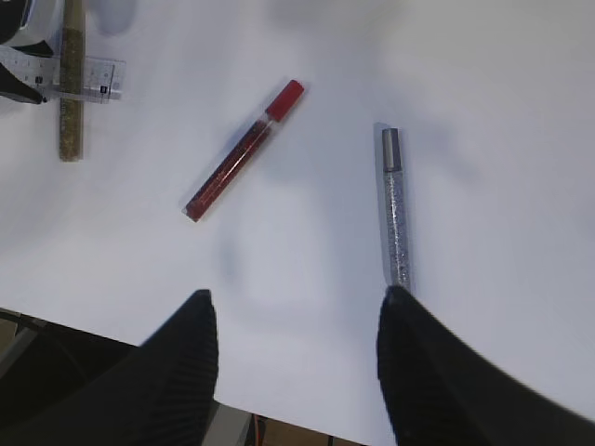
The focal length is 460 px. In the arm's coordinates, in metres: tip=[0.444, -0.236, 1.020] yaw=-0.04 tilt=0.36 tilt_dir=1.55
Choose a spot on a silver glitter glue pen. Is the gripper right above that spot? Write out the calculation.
Silver glitter glue pen: at (393, 166)
Where the gripper would land: (291, 216)
Error right in the picture ≈ 0.078 m
Error up in the picture ≈ 0.038 m
Picture right, in the arm's axes = (cos(yaw), sin(yaw)) = (cos(-0.04), sin(-0.04)) = (0.999, -0.040)
Picture up, in the arm's axes = (-sin(yaw), cos(yaw)) = (0.040, 0.999)
Move = error right * picture right + error up * picture up = 0.078 * (0.999, -0.040) + 0.038 * (0.040, 0.999) = (0.079, 0.035) m
Goal = tip + move = (0.444, -0.236) + (0.079, 0.035) = (0.523, -0.201) m
Distance to move = sqrt(0.079^2 + 0.035^2) = 0.086 m
Lined up (within 0.02 m)? 0.086 >= 0.02, so no
